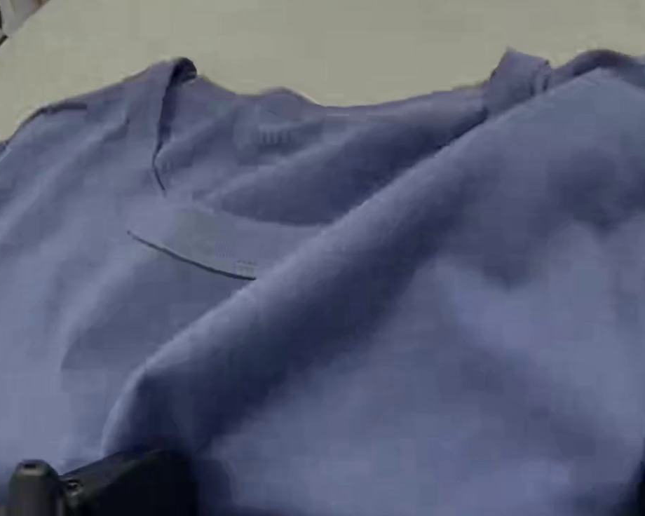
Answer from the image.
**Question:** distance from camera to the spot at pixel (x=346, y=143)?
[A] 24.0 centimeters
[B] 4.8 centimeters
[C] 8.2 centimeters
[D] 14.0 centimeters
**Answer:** [D] 14.0 centimeters

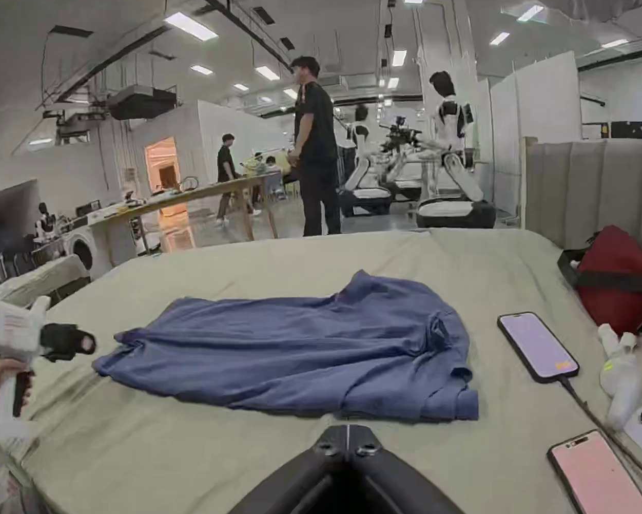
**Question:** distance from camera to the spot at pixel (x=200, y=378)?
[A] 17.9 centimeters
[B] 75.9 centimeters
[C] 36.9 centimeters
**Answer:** [C] 36.9 centimeters

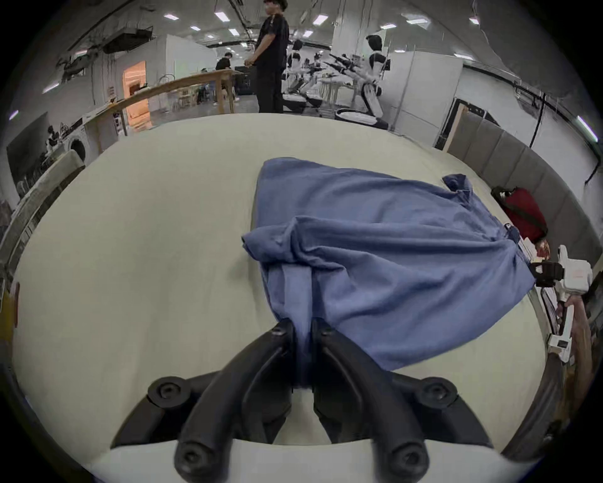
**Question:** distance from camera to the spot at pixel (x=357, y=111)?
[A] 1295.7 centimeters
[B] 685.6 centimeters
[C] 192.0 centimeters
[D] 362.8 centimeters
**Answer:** [C] 192.0 centimeters

